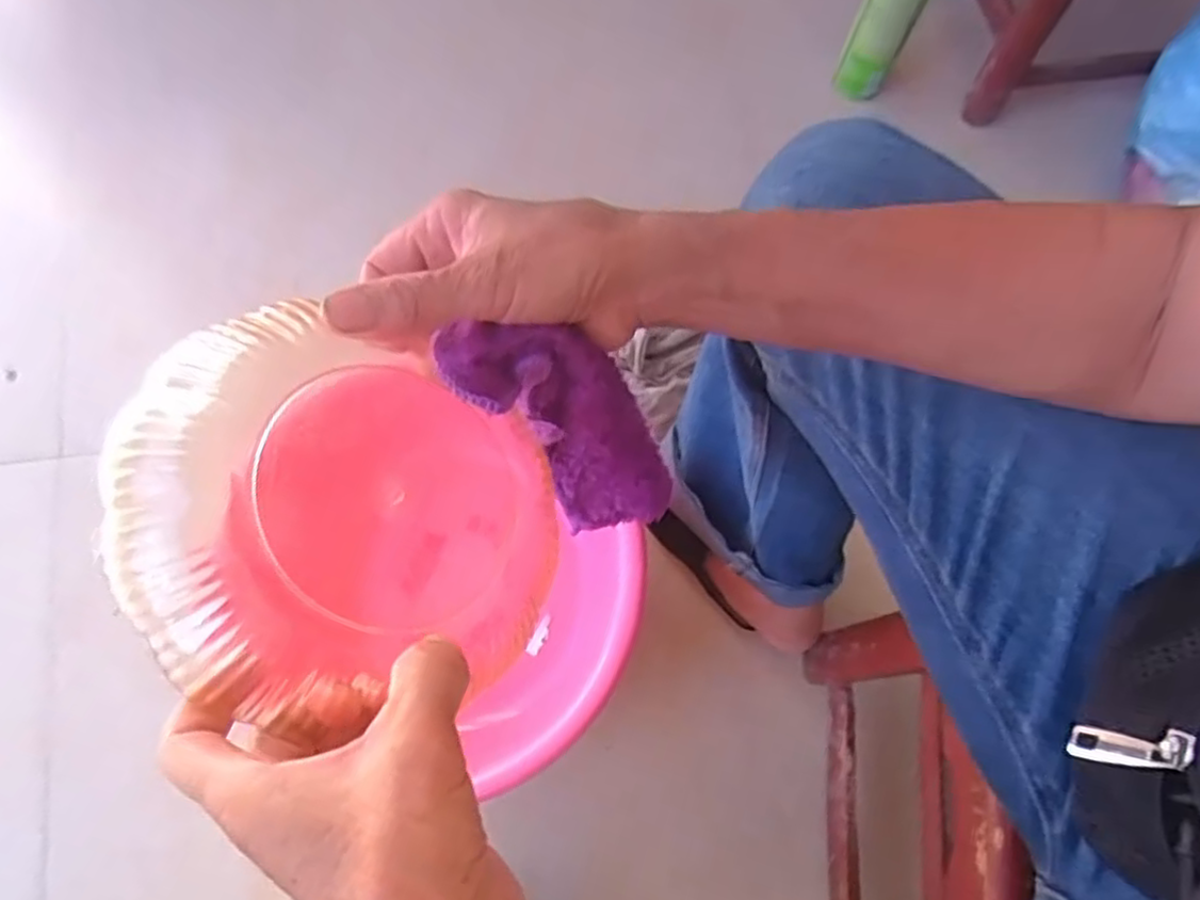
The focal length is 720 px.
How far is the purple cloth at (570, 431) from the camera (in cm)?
34.7
